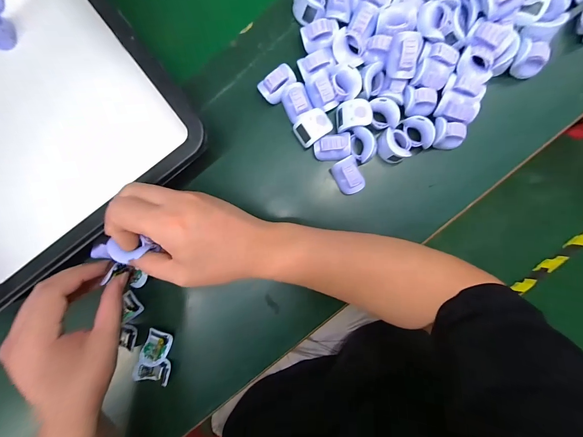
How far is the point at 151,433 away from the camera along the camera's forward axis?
36.2cm

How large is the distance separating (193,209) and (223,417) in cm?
42.8

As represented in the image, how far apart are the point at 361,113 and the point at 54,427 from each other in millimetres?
398

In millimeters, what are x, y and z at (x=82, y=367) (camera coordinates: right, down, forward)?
(-182, 130, 241)

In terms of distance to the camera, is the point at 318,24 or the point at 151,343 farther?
the point at 151,343

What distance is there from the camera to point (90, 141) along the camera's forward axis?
46.3 centimetres

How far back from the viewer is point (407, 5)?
0.960 feet

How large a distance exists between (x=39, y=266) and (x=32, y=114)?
0.245 meters

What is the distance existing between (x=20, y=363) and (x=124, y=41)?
0.292m

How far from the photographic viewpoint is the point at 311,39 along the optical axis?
31.0 cm

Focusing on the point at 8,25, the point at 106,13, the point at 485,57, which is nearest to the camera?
the point at 106,13

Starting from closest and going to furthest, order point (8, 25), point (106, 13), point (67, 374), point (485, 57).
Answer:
point (67, 374) → point (106, 13) → point (485, 57) → point (8, 25)

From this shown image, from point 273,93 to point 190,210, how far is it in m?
0.180

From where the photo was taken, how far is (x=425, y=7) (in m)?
0.296

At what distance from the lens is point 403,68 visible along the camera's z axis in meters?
0.282

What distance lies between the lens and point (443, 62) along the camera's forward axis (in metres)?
0.301

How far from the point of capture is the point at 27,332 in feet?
0.731

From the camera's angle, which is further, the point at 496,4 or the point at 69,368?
the point at 496,4

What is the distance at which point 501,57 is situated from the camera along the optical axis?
11.76 inches

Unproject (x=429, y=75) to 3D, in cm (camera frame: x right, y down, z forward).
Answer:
(14.4, -15.0, 29.1)

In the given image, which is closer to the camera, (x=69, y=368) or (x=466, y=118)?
(x=69, y=368)

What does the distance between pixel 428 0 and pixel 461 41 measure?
0.183 ft

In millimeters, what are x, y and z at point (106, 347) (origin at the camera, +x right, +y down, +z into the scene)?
(-177, 123, 266)
